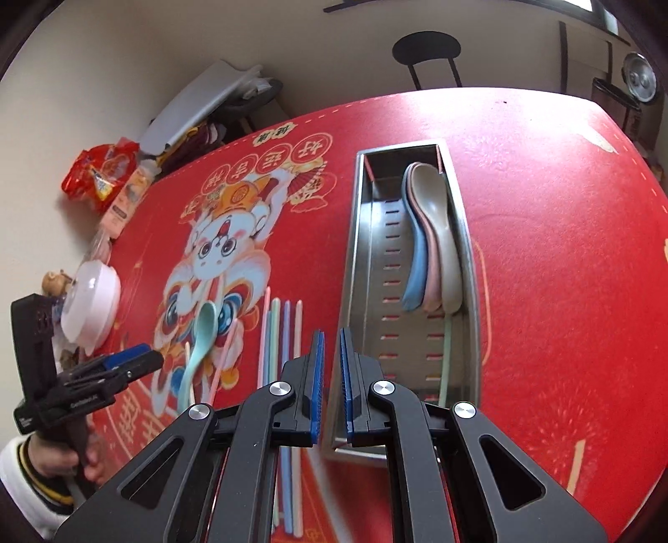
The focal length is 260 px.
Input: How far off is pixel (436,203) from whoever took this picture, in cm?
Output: about 21.8 cm
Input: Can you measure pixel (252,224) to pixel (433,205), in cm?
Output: about 23.3 cm
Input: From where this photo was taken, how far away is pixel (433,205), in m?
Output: about 0.217 m
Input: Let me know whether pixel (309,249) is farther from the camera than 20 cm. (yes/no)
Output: yes
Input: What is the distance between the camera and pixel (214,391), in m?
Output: about 0.236 m
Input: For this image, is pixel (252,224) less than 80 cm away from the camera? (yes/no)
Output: yes
